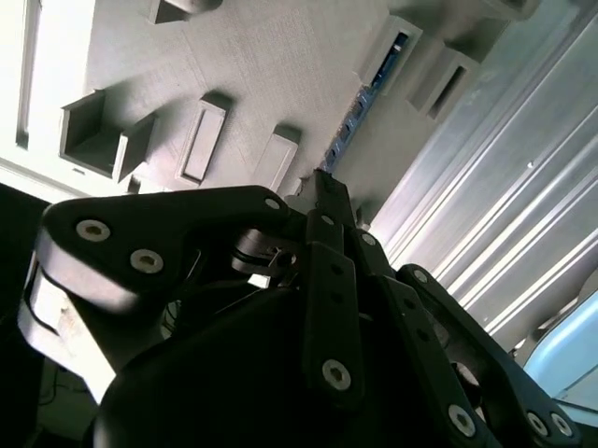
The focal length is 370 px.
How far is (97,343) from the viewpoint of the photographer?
0.067 metres

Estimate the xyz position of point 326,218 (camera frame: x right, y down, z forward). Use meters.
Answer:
(0.010, -0.001, 0.131)

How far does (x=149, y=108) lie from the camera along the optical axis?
0.230 metres

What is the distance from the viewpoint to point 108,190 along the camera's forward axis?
27.2 cm

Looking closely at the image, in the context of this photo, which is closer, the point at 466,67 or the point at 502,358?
the point at 502,358

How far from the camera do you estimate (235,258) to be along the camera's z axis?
0.112 meters

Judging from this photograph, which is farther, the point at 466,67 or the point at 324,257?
the point at 466,67

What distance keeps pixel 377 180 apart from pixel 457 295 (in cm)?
13.2

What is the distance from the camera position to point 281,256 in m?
0.116

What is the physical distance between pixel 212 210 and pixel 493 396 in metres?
0.087

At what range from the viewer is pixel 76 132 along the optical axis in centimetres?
21.2

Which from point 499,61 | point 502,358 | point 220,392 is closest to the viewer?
point 220,392

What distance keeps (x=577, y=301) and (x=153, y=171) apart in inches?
12.86

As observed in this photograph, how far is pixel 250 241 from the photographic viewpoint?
0.366ft

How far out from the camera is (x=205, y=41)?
0.680 feet

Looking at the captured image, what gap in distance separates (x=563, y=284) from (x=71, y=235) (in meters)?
0.341

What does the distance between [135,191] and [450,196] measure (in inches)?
8.94

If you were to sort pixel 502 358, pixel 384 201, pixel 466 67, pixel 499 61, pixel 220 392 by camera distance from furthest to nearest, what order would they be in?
pixel 384 201
pixel 499 61
pixel 466 67
pixel 502 358
pixel 220 392

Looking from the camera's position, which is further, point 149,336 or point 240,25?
point 240,25

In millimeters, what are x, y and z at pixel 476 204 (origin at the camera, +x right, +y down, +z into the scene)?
(126, -11, 260)

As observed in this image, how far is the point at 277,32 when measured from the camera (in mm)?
203

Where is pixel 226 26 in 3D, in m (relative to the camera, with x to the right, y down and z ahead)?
(-0.039, -0.107, 0.203)

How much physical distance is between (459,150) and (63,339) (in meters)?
0.235
